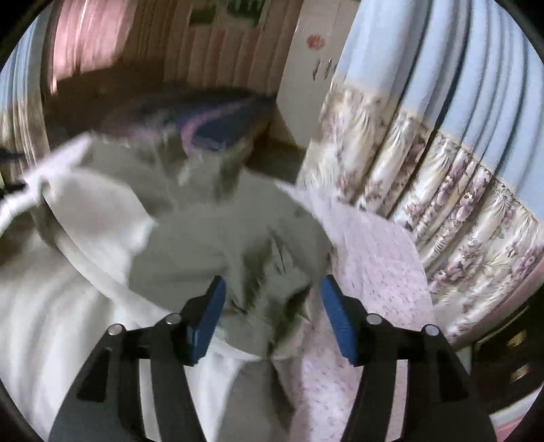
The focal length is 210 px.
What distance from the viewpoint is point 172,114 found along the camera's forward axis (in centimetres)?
123.3

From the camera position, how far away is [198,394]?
0.126 metres

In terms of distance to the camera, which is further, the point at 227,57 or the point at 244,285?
the point at 227,57

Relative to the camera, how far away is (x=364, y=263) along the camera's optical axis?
0.979 feet

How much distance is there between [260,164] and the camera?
6.610 feet

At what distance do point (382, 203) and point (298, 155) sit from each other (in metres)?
2.129

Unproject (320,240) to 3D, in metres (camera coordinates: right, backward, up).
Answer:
(0.055, -0.240, -0.020)

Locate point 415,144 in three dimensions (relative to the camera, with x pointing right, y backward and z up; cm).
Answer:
(27.8, -32.0, 15.4)

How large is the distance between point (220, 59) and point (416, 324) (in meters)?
3.434

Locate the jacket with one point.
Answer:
(211, 238)

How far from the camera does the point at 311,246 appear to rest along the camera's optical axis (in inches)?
9.00

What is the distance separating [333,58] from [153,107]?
6.076 feet

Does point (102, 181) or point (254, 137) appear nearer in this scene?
point (102, 181)

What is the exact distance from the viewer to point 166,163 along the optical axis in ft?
1.098

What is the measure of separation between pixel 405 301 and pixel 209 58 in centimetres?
348.3

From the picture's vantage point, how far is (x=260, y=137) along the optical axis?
1.939 metres

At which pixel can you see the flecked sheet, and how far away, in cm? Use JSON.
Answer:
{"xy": [374, 255], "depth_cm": 31.7}

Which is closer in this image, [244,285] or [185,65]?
[244,285]

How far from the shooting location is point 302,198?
393mm
